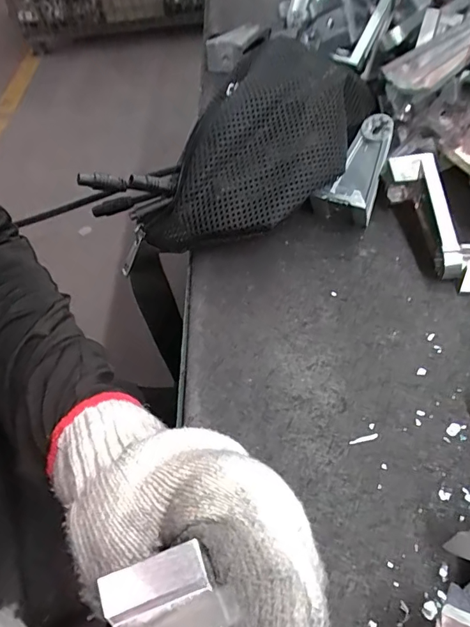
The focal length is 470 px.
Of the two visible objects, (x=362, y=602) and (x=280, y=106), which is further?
(x=280, y=106)

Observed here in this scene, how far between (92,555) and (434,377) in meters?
0.208

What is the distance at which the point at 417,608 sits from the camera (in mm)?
207

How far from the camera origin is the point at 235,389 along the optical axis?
11.21 inches

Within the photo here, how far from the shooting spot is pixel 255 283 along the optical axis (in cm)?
33.8

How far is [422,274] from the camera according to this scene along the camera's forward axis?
0.332 m

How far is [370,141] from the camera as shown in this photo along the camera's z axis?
37.9 cm

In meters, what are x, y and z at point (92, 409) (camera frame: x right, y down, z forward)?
(-0.067, 0.046, 0.223)

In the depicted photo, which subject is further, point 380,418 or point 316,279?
point 316,279

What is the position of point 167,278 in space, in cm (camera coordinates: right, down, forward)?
(-5.4, -2.8, 37.6)

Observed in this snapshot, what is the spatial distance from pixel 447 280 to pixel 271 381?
5.66 inches

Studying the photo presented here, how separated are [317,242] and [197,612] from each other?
276mm

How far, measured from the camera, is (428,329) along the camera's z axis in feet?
0.985

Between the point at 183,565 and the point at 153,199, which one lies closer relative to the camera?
the point at 183,565

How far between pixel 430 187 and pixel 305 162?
9.3 centimetres

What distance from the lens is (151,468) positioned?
0.180 metres

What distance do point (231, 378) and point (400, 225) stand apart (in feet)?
0.605

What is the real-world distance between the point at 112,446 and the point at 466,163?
0.325 m

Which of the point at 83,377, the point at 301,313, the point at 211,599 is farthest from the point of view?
the point at 301,313

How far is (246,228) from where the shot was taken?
0.331 m

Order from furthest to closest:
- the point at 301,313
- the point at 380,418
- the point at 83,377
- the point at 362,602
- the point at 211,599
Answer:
the point at 301,313, the point at 380,418, the point at 83,377, the point at 362,602, the point at 211,599

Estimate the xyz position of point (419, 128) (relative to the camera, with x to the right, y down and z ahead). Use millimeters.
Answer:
(146, -147, 373)

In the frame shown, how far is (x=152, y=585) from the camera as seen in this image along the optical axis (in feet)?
0.457
